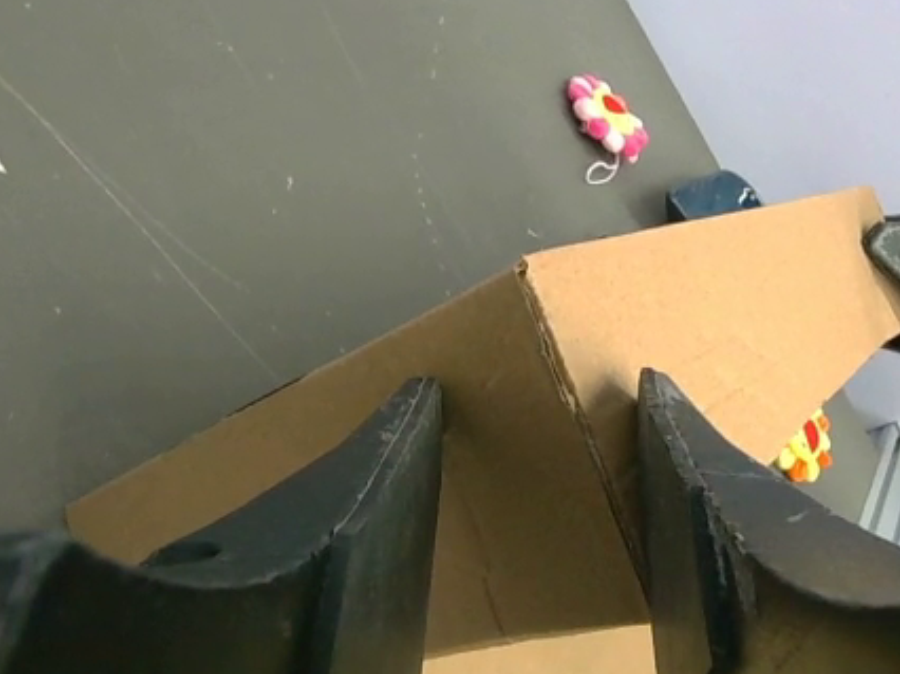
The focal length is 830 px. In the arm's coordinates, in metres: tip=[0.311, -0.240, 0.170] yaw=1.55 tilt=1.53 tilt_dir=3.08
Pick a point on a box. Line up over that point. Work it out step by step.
Box: at (761, 307)
Going straight down, the gripper lands at: (535, 395)
Error right in the picture ~ 0.068 m
Error up in the picture ~ 0.048 m
Picture right, in the arm's axes = (cos(yaw), sin(yaw)) = (cos(1.55), sin(1.55)) = (0.021, 1.000)
Picture up, in the arm's axes = (-sin(yaw), cos(yaw)) = (-1.000, 0.021)
Move = error right * picture right + error up * picture up = 0.068 * (0.021, 1.000) + 0.048 * (-1.000, 0.021) = (-0.047, 0.069) m
New position = tip + move = (0.311, -0.240) + (-0.047, 0.069) = (0.264, -0.171) m
Distance to move = sqrt((-0.047)**2 + 0.069**2) = 0.083 m
Lined up before moving (within 0.02 m)? 0.083 >= 0.02, so no
